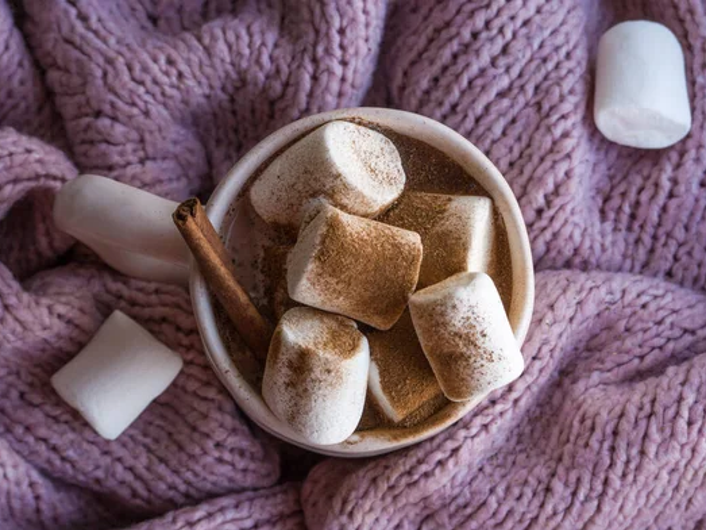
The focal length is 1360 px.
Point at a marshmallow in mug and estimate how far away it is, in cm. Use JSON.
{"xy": [330, 175], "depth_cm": 34.4}
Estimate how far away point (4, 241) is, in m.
0.432
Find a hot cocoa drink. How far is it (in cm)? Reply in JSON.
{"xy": [369, 283], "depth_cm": 34.1}
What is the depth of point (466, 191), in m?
0.360
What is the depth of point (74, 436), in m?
0.412
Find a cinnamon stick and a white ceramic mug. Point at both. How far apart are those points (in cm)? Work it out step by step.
Cinnamon stick: pixel (222, 276), depth ≈ 34.0 cm
White ceramic mug: pixel (417, 133), depth ≈ 36.0 cm
Gap in the image plane ≈ 6.3 cm
Depth gap = 36.0 − 34.0 = 2.0 cm
Total distance = √(gap in the image plane² + depth gap²) = √(6.3² + 2.0²) = 6.6 cm
